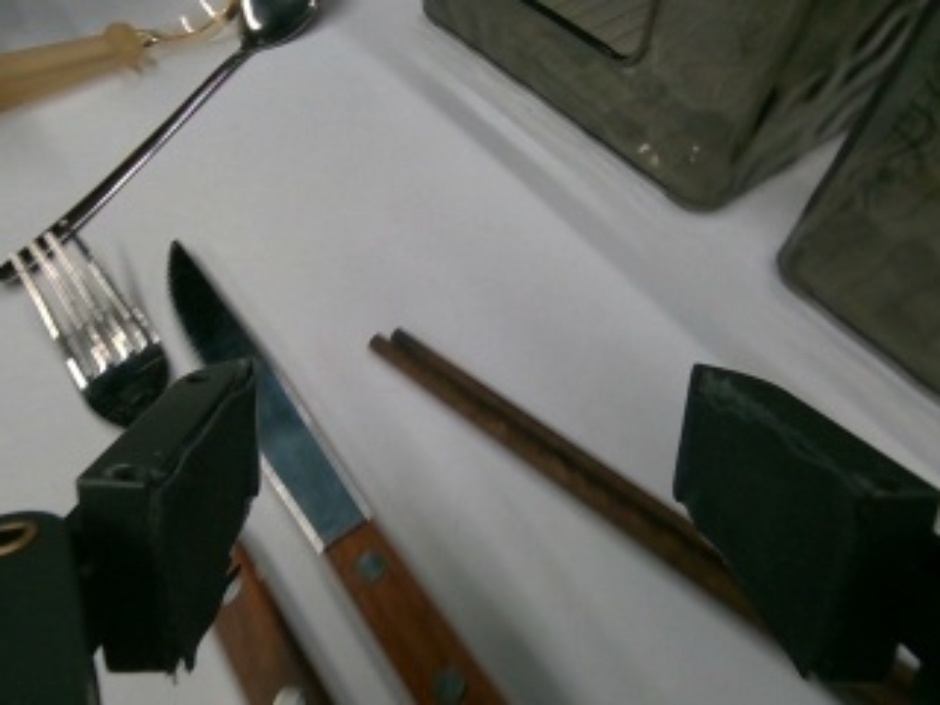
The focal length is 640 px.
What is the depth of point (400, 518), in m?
0.144
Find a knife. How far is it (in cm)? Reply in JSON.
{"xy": [442, 674], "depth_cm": 11.8}
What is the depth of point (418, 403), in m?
0.159
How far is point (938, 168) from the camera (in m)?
0.122
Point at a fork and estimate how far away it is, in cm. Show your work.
Location: (101, 330)
Opposite edges: (60, 345), (128, 300)
Apparent span = √((128 − 60)² + (345 − 300)²) = 82 px
Real span ≈ 2.2 cm
Depth = focal length × real span ÷ apparent span = 640 × 2.2 ÷ 82 = 17.2 cm
